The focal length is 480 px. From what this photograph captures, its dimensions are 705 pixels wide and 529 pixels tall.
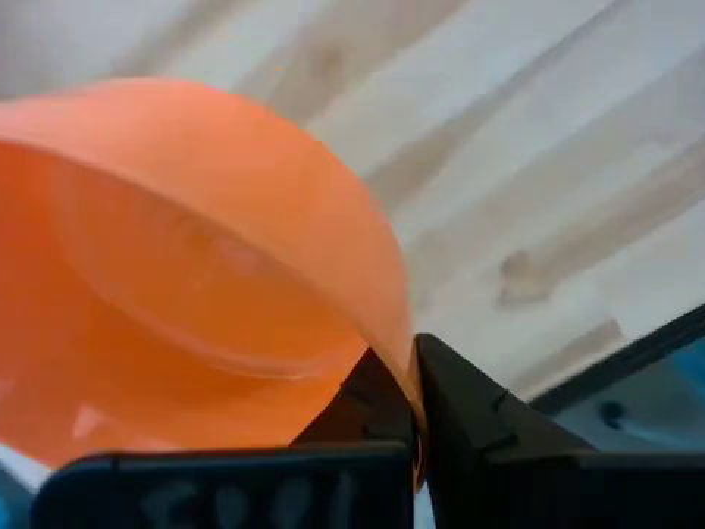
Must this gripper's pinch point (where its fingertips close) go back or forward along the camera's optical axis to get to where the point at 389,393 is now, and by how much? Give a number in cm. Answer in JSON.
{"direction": "back", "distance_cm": 3.5}

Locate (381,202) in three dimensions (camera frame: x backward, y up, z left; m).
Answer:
(-0.279, 0.037, -0.017)

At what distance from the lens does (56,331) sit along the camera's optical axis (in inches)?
5.31

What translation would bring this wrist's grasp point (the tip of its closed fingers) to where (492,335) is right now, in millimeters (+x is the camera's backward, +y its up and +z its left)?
(-196, -26, -76)

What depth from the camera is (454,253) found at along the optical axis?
11.32 inches

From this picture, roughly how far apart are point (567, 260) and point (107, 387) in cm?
25.2

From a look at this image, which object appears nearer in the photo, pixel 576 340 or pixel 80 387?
pixel 80 387

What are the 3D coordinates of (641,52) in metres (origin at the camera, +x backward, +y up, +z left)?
(-0.243, 0.112, -0.152)

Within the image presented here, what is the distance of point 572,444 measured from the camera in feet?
0.192

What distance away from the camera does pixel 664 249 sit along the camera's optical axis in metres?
0.278

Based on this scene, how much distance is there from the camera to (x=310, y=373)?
0.472ft

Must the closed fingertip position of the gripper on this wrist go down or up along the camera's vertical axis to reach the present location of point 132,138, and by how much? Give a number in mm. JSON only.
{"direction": "up", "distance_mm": 39}

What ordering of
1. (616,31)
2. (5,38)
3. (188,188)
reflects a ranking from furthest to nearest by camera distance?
1. (5,38)
2. (616,31)
3. (188,188)

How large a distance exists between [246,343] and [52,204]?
0.211 ft

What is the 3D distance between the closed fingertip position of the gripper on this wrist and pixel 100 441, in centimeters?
9.2

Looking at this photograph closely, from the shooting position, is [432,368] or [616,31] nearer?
[432,368]

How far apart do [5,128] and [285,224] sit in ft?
0.132

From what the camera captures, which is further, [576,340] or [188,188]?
[576,340]

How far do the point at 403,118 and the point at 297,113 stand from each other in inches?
2.31

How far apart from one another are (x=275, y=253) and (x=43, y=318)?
0.098 metres

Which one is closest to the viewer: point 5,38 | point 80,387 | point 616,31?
point 80,387

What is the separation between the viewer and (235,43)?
10.06 inches

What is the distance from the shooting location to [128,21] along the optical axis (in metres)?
0.256

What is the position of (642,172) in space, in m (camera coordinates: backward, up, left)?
(-0.263, 0.052, -0.166)

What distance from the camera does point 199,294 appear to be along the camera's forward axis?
0.466ft

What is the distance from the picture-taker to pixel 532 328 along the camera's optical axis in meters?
0.301

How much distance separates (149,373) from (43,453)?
0.032 m
